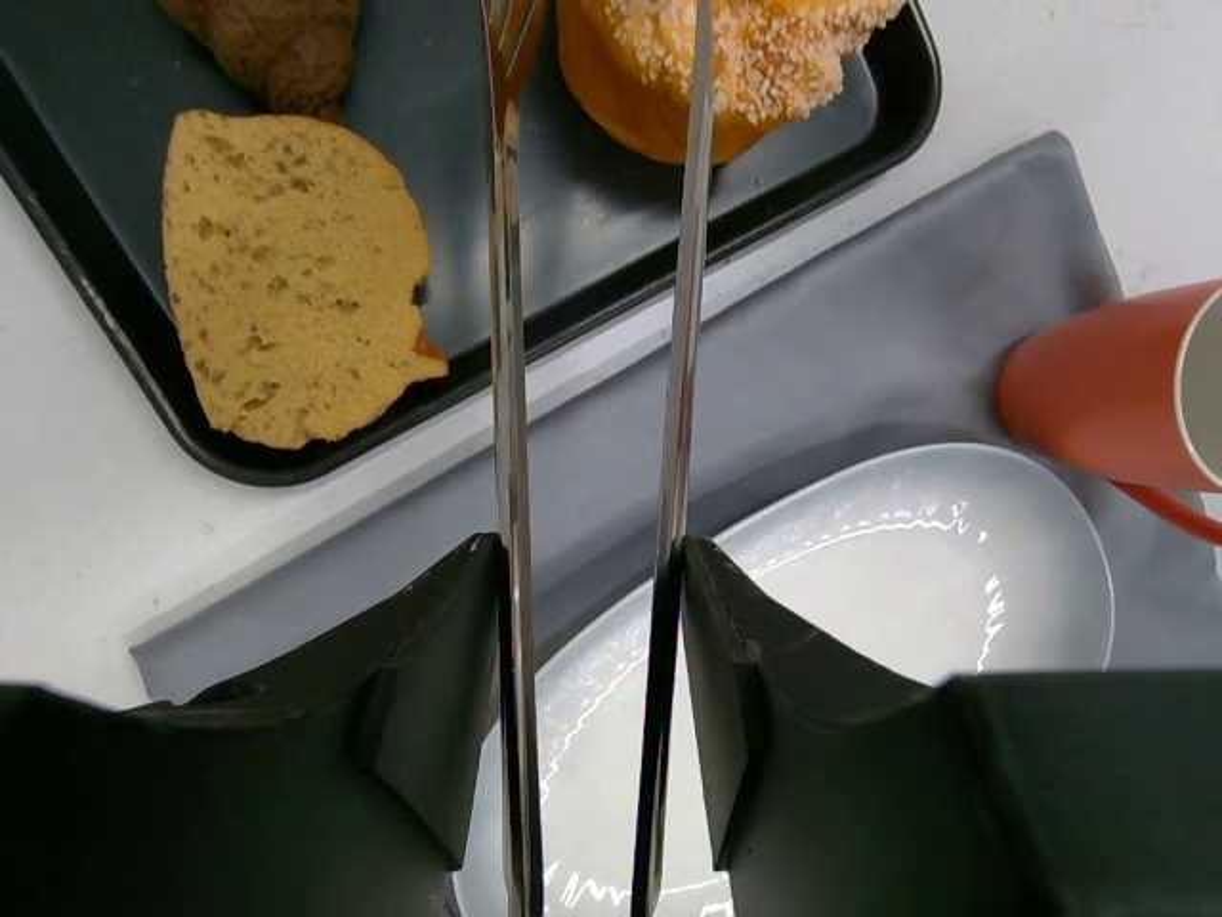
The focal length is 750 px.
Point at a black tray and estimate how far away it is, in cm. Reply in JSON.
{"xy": [100, 75], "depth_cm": 26.4}
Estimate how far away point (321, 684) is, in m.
0.077
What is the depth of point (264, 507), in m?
0.288
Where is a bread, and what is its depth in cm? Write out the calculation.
Pixel: (294, 239)
Opposite edges: (275, 118), (324, 440)
Span in the image = √((324 − 275)² + (440 − 118)²) = 326 px
Actual span ≈ 10.8 cm
Depth = focal length × actual span ÷ span in the image = 750 × 10.8 ÷ 326 = 24.8 cm
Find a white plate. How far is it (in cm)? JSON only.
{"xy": [948, 558], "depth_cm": 34.5}
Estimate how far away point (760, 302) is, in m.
0.318
